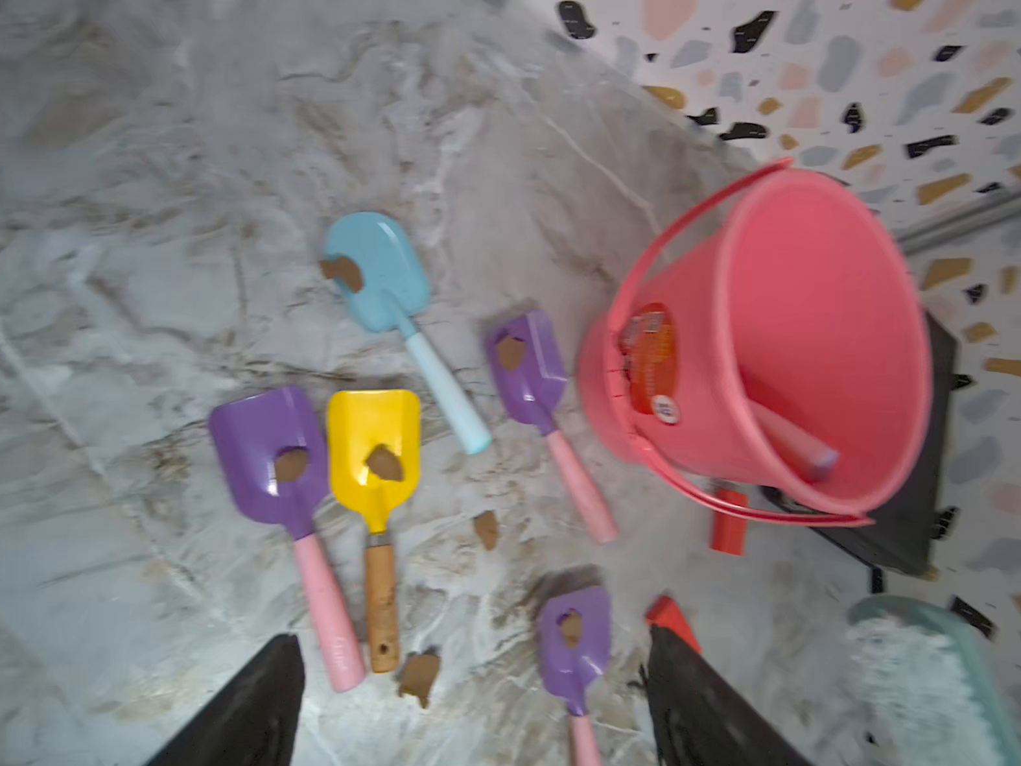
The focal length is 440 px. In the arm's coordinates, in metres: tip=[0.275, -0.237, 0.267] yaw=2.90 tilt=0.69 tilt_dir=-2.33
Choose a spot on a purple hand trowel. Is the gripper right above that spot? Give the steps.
Purple hand trowel: pixel (575, 617)
Where the gripper would land: (345, 516)
Error right in the picture ≈ 0.191 m
Error up in the picture ≈ -0.086 m
Picture right, in the arm's axes = (cos(yaw), sin(yaw)) = (cos(2.90), sin(2.90)) = (-0.971, 0.239)
Picture up, in the arm's axes = (-sin(yaw), cos(yaw)) = (-0.239, -0.971)
Move = error right * picture right + error up * picture up = 0.191 * (-0.971, 0.239) + (-0.086) * (-0.239, -0.971) = (-0.165, 0.129) m
New position = tip + move = (0.275, -0.237) + (-0.165, 0.129) = (0.110, -0.108) m
Length of the move = sqrt((-0.165)^2 + 0.129^2) = 0.209 m
Lined up (within 0.02 m)? 0.209 >= 0.02, so no
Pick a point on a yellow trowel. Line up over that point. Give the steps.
Yellow trowel: pixel (372, 419)
Where the gripper would land: (345, 516)
Error right in the picture ≈ 0.016 m
Error up in the picture ≈ 0.069 m
Picture right, in the arm's axes = (cos(yaw), sin(yaw)) = (cos(2.90), sin(2.90)) = (-0.971, 0.239)
Picture up, in the arm's axes = (-sin(yaw), cos(yaw)) = (-0.239, -0.971)
Move = error right * picture right + error up * picture up = 0.016 * (-0.971, 0.239) + 0.069 * (-0.239, -0.971) = (-0.032, -0.063) m
New position = tip + move = (0.275, -0.237) + (-0.032, -0.063) = (0.243, -0.300) m
Length of the move = sqrt((-0.032)^2 + (-0.063)^2) = 0.071 m
Lined up before the move (within 0.02 m)? 0.071 >= 0.02, so no
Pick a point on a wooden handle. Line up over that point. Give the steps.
Wooden handle: pixel (380, 560)
Where the gripper would land: (345, 516)
Error right in the picture ≈ 0.023 m
Error up in the picture ≈ -0.028 m
Picture right, in the arm's axes = (cos(yaw), sin(yaw)) = (cos(2.90), sin(2.90)) = (-0.971, 0.239)
Picture up, in the arm's axes = (-sin(yaw), cos(yaw)) = (-0.239, -0.971)
Move = error right * picture right + error up * picture up = 0.023 * (-0.971, 0.239) + (-0.028) * (-0.239, -0.971) = (-0.016, 0.033) m
New position = tip + move = (0.275, -0.237) + (-0.016, 0.033) = (0.259, -0.204) m
Length of the move = sqrt((-0.016)^2 + 0.033^2) = 0.037 m
Lined up before the move (within 0.02 m)? 0.037 >= 0.02, so no
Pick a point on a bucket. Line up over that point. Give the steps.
Bucket: pixel (782, 320)
Where the gripper would land: (345, 516)
Error right in the picture ≈ 0.355 m
Error up in the picture ≈ 0.153 m
Picture right, in the arm's axes = (cos(yaw), sin(yaw)) = (cos(2.90), sin(2.90)) = (-0.971, 0.239)
Picture up, in the arm's axes = (-sin(yaw), cos(yaw)) = (-0.239, -0.971)
Move = error right * picture right + error up * picture up = 0.355 * (-0.971, 0.239) + 0.153 * (-0.239, -0.971) = (-0.381, -0.064) m
New position = tip + move = (0.275, -0.237) + (-0.381, -0.064) = (-0.106, -0.301) m
Length of the move = sqrt((-0.381)^2 + (-0.064)^2) = 0.386 m
Lined up before the move (within 0.02 m)? 0.386 >= 0.02, so no
